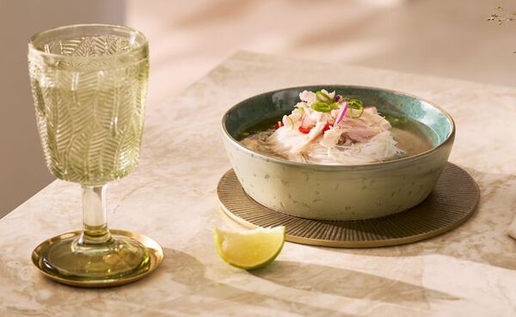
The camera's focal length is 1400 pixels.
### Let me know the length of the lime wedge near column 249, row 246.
Around 0.046 meters, longest side.

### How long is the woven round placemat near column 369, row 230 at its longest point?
Maybe 0.176 meters.

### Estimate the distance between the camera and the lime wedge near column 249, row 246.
That's 0.966 meters.

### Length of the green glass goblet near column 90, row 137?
Roughly 0.167 meters at its longest.

